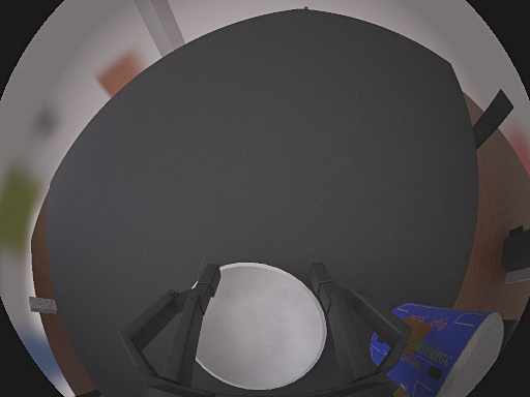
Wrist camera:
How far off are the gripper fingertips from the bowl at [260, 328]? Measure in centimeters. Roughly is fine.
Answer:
Approximately 6 centimeters.
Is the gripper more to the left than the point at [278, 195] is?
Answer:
Yes.
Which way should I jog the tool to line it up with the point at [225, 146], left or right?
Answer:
Left, that's it.
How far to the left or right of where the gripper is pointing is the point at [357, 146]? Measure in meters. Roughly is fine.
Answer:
From here, 0.12 meters right.
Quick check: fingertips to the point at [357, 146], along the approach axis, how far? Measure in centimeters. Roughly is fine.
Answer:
That'd be 9 centimeters.
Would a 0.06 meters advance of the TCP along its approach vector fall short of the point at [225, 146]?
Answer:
Yes.
